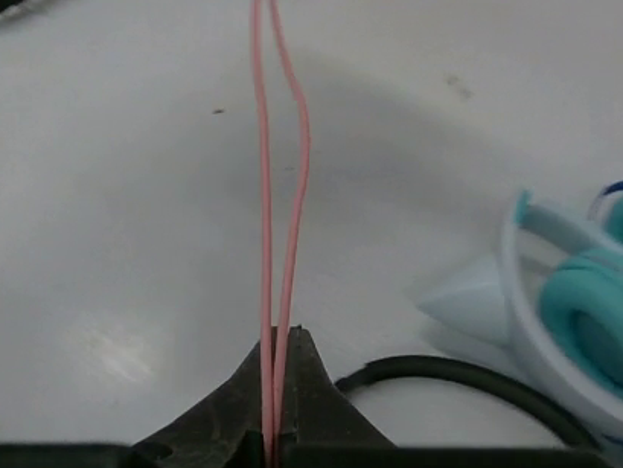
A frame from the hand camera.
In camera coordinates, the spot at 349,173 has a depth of 0.395 m.
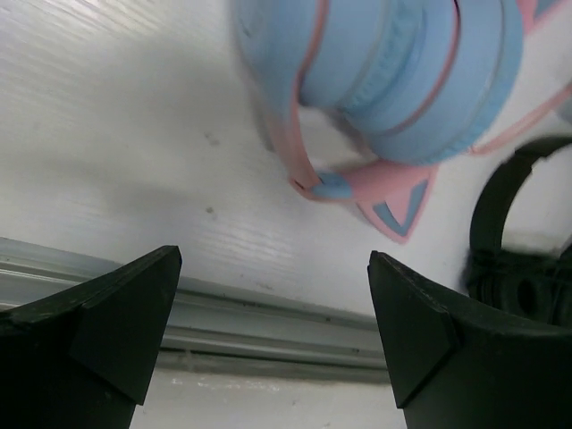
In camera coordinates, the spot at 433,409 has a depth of 0.086 m.
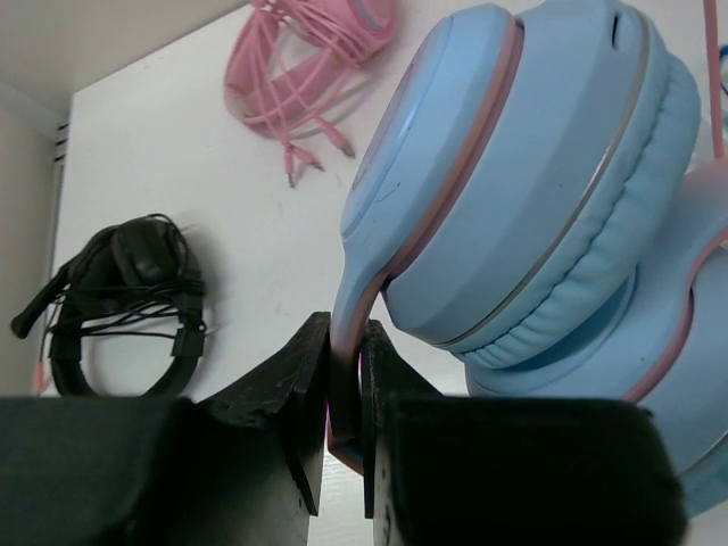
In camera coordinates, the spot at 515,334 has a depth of 0.096 m.
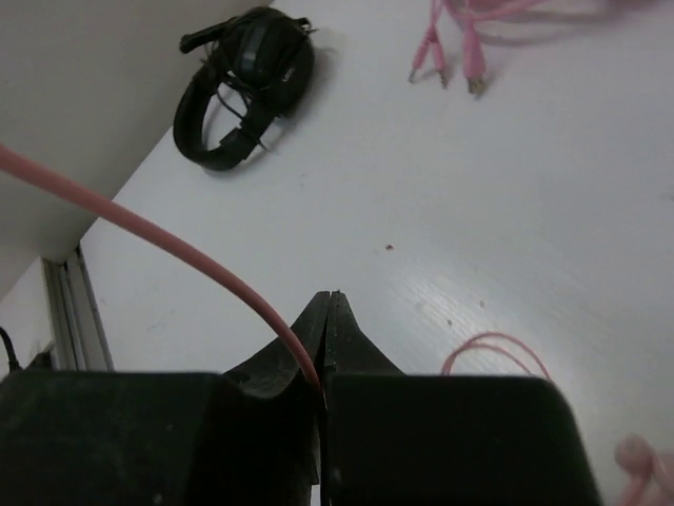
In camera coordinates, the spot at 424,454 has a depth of 0.030 m.
